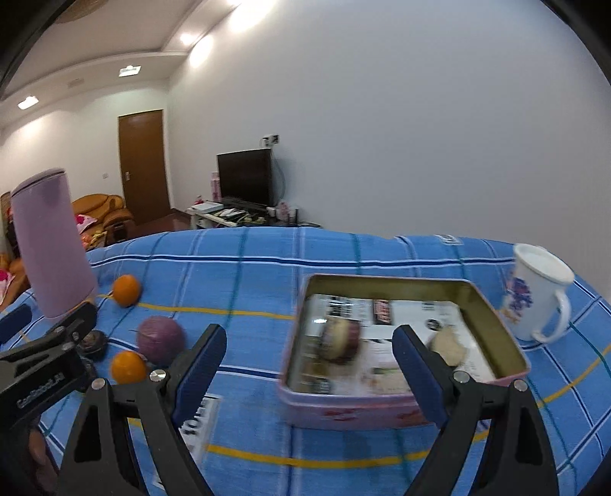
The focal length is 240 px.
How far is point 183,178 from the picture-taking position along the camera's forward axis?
3.114m

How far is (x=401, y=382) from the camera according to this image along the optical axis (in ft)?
0.568

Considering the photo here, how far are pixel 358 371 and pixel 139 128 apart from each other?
467.5 centimetres

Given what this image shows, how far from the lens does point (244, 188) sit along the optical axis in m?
1.850

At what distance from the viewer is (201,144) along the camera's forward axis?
244.2 cm

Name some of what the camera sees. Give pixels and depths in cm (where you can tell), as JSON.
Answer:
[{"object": "pink tin", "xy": [401, 405], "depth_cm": 11.9}, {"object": "white flowered mug", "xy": [537, 292]}]

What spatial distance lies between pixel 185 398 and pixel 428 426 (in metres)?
0.171

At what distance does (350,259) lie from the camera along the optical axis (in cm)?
30.1

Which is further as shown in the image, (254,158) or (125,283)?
(254,158)

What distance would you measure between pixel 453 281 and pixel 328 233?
18.0 cm

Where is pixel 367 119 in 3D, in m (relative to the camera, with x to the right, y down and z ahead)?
(0.329, -0.806, 1.111)

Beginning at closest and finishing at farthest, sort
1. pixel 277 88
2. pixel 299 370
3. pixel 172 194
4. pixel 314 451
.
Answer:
pixel 314 451
pixel 299 370
pixel 277 88
pixel 172 194

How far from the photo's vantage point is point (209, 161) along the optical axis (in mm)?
2393

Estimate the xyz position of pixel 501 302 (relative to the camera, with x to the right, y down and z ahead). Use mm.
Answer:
(278, 56, 251)

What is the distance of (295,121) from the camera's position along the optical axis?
1438 millimetres

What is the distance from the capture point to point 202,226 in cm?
218.2

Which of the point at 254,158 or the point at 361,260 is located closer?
the point at 361,260

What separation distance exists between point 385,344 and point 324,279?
96mm
